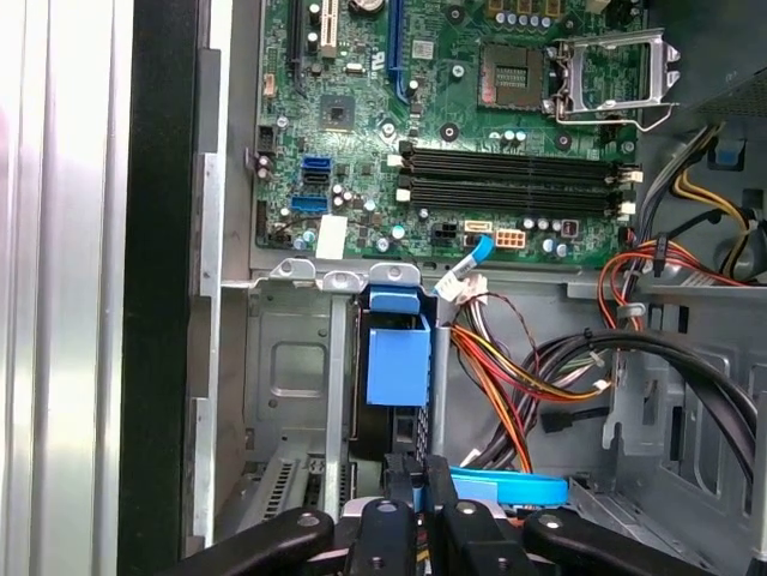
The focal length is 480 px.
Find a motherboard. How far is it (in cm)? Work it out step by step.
Position in the image: (409, 125)
Opposite edges: (258, 119), (635, 134)
Span in the image = √((635 - 258)² + (134 - 119)²) = 377 px
Physical span ≈ 24.7 cm
Depth = focal length × physical span / span in the image = 480 × 24.7 / 377 = 31.4 cm
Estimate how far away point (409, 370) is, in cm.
16.5
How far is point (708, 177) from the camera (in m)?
0.328
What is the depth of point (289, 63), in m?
0.295
